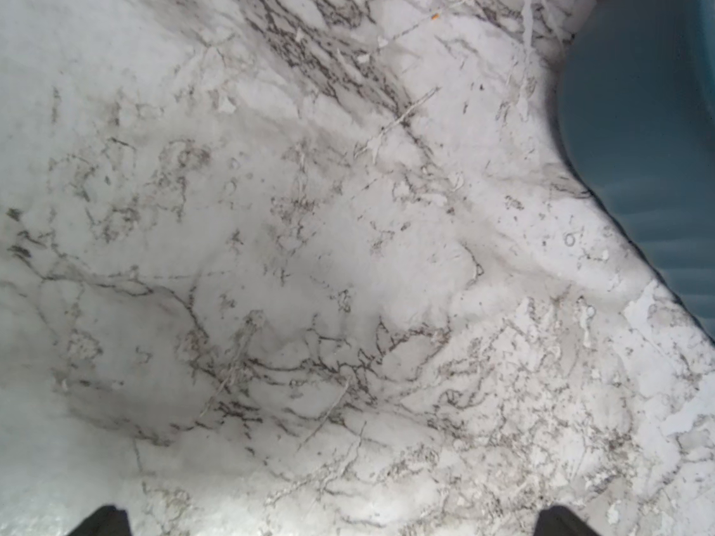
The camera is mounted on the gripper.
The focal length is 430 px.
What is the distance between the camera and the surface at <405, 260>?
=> 6.2 in
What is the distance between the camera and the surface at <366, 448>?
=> 5.8 in
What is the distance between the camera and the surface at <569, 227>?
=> 7.4 in
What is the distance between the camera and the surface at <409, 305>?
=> 6.2 in
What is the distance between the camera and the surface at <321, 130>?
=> 5.8 in
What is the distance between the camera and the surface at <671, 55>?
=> 5.2 in
